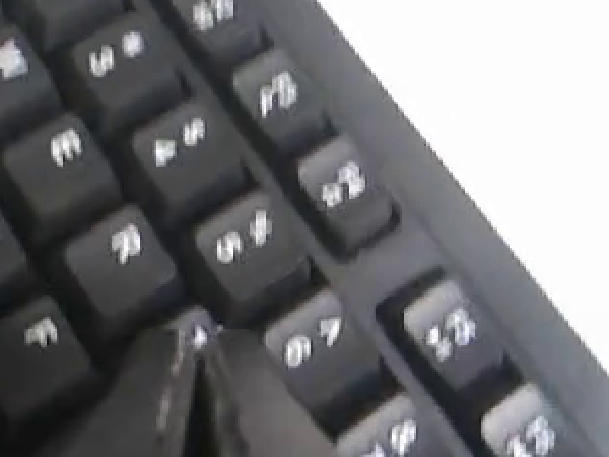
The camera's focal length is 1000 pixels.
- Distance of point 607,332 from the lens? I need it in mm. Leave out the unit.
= 195
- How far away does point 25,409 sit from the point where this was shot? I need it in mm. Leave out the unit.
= 146
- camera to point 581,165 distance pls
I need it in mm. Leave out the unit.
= 207
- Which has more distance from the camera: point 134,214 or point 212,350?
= point 134,214
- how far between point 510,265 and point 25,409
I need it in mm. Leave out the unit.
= 81
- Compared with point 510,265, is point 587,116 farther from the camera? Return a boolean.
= true
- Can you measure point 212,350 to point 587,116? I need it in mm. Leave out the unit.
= 128
